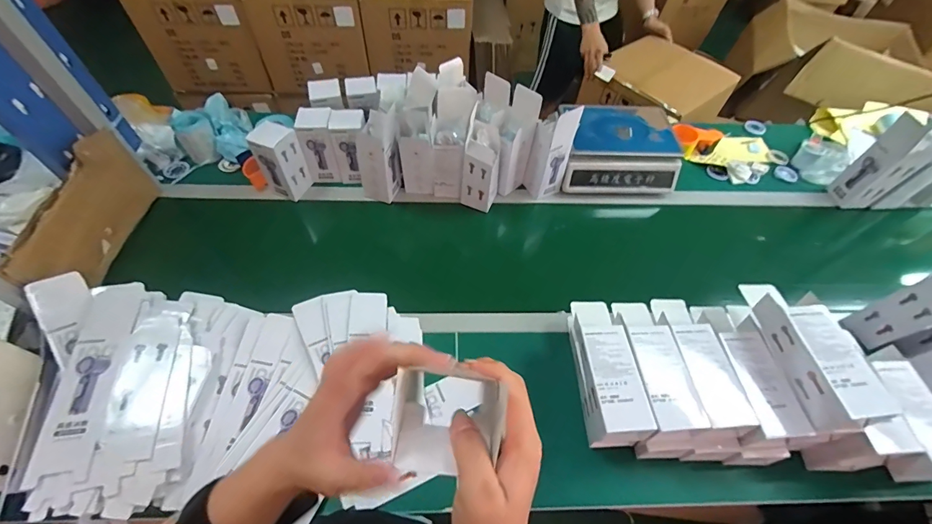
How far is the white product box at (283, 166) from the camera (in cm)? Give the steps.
Endpoints: (260, 121), (300, 198)
Real size ≈ 20.0 cm
Apparent size = √((300 − 260)² + (198 − 121)²) = 87 px
Focal length ≈ 400 px
Distance = focal length × real size ÷ apparent size = 400 × 20.0 ÷ 87 = 92.0 cm
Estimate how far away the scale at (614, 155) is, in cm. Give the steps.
Endpoints: (570, 153), (682, 153)
Real size ≈ 29.8 cm
Apparent size = 682 − 570 = 112 px
Distance = focal length × real size ÷ apparent size = 400 × 29.8 ÷ 112 = 106.4 cm
